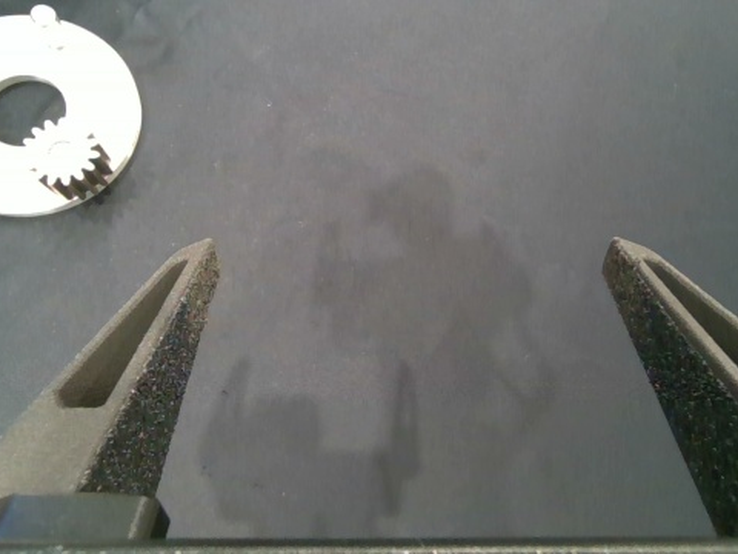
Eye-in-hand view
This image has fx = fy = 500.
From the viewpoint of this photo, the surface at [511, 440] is 324 millimeters away.
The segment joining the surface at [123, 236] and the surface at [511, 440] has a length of 281 millimeters.
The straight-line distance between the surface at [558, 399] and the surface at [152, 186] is 303 millimeters.
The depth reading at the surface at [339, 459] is 305 millimeters.
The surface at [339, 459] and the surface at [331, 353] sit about 65 millimeters from each other.
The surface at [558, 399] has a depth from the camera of 336 millimeters.
